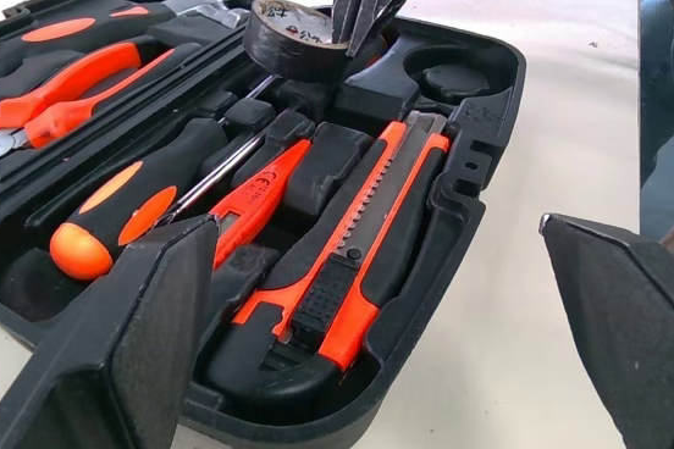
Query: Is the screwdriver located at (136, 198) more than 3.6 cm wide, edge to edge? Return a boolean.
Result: false
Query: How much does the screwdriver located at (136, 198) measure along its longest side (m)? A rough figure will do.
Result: 0.08 m
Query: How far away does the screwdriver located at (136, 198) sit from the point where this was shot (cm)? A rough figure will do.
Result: 17 cm
